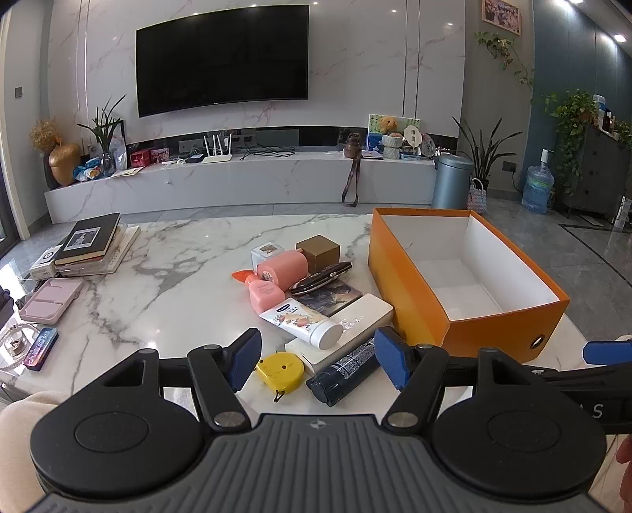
Does a band rising from the image's bottom edge touch the dark blue bottle at (343, 369) before it touches the pink cylinder at (283, 268)?
A. yes
B. no
=> A
Flicking between left and right images of a stereo camera here, which would appear to jump more: the dark blue bottle at (343, 369) or the gold cube at (318, 252)?
A. the gold cube
B. the dark blue bottle
=> B
